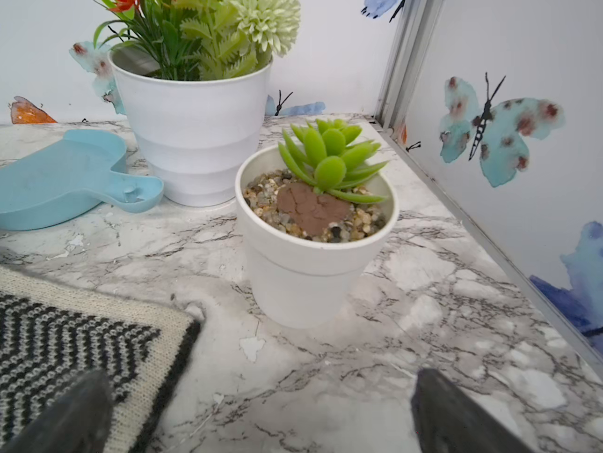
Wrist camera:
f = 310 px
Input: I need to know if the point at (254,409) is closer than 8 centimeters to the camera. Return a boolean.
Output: false
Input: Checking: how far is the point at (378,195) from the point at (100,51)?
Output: 39.1 centimeters
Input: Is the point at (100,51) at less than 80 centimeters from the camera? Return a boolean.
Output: true
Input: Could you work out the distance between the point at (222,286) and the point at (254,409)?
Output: 8.1 centimeters
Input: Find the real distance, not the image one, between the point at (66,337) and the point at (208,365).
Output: 9.1 centimeters
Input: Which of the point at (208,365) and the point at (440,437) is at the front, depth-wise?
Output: the point at (440,437)
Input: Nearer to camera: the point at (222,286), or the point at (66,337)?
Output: the point at (66,337)
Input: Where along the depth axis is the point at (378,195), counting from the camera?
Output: 19.5 centimeters
